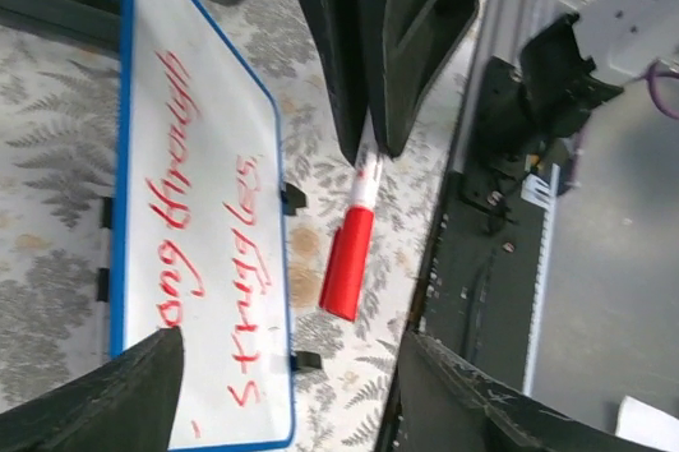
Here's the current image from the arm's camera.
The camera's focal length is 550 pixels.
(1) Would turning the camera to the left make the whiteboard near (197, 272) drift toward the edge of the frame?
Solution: no
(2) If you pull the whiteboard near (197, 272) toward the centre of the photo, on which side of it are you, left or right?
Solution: right
